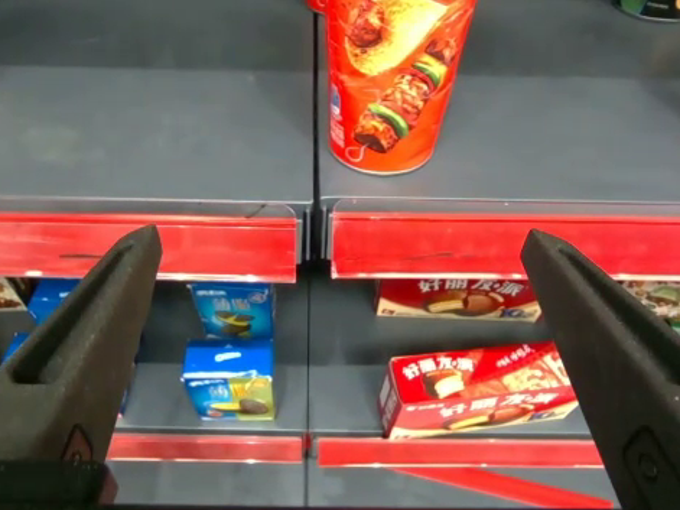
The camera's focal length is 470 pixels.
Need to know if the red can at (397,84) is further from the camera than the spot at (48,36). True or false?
False.

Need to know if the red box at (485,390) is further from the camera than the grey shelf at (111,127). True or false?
True.

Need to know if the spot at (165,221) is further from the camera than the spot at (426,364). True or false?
False.

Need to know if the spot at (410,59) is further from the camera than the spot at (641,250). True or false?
False.

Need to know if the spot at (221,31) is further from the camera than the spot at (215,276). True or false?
True.

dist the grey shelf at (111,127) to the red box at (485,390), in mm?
435 mm.

